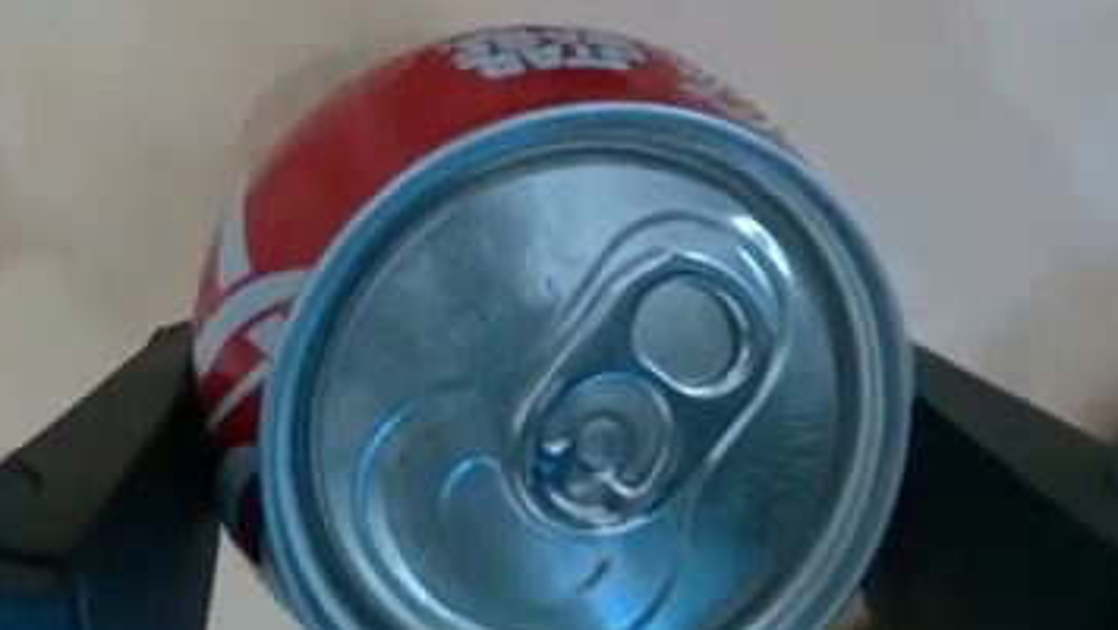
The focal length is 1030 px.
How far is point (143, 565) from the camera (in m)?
0.082
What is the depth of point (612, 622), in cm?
8.5
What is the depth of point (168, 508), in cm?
8.6
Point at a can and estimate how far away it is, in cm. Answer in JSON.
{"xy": [555, 392], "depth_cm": 8.2}
